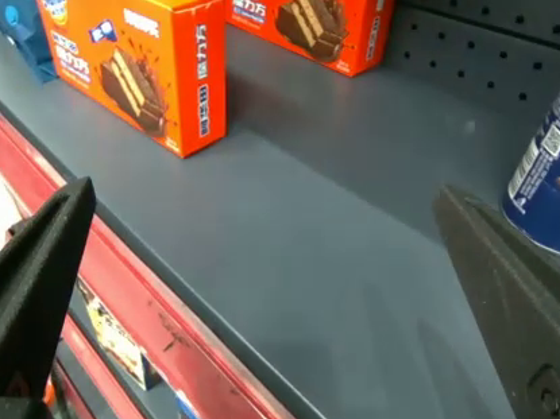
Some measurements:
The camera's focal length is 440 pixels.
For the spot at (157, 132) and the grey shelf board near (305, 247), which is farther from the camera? The spot at (157, 132)
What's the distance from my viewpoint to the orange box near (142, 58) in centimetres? 29.3 cm
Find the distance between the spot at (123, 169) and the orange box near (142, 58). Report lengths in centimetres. 7.8 cm
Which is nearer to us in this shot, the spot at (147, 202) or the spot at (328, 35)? The spot at (147, 202)
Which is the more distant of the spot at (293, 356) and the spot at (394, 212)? The spot at (394, 212)
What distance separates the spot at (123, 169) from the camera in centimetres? 30.8 cm
